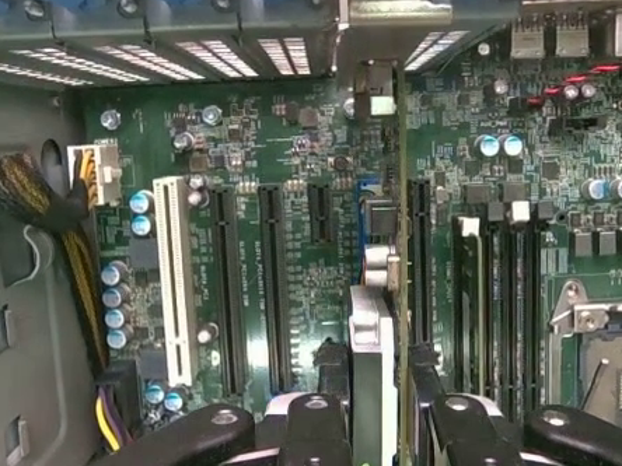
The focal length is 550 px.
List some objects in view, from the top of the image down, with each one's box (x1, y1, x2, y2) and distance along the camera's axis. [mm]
white PCI slot: [153, 176, 198, 386], 222 mm
black memory slot: [408, 179, 433, 343], 230 mm
silver blue capacitor: [580, 179, 609, 202], 232 mm
black memory slot: [258, 185, 294, 395], 226 mm
black memory slot: [210, 188, 248, 395], 239 mm
silver blue capacitor: [129, 190, 154, 214], 227 mm
silver blue capacitor: [130, 214, 154, 238], 228 mm
silver blue capacitor: [99, 260, 129, 287], 230 mm
silver blue capacitor: [164, 390, 185, 413], 236 mm

